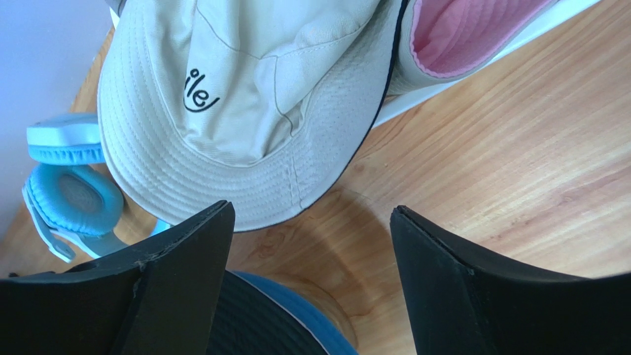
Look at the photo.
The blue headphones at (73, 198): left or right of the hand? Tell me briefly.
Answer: The blue headphones at (73, 198) is positioned to the gripper's left.
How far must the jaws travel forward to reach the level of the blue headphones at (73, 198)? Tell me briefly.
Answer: The approach depth from the fingertips to the blue headphones at (73, 198) is about 146 mm.
